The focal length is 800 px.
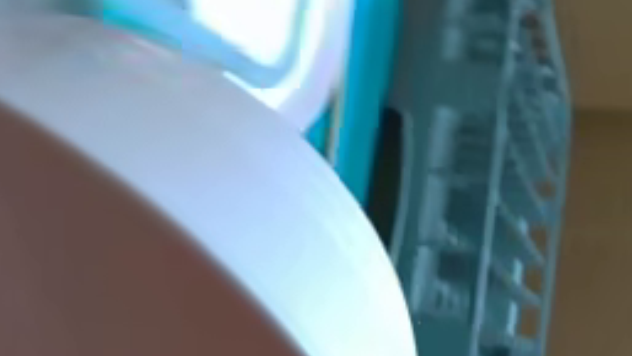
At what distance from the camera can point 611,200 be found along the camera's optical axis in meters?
1.151

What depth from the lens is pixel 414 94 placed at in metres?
0.599

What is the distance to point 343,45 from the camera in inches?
19.38

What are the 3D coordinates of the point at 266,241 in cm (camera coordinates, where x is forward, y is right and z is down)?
(8.0, -0.5, 0.6)

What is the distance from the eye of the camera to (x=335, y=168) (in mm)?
545

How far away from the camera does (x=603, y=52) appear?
37.35 inches

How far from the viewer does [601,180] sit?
116.1 cm

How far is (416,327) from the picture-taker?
0.559 metres

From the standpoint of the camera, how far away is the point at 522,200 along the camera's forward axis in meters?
0.951

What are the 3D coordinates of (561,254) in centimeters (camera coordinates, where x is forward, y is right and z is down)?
(116.3, 37.1, 11.4)

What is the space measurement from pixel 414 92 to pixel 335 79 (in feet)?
0.323

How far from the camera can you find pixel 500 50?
0.588 m

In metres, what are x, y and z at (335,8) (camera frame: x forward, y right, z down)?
(0.485, 0.014, -0.101)
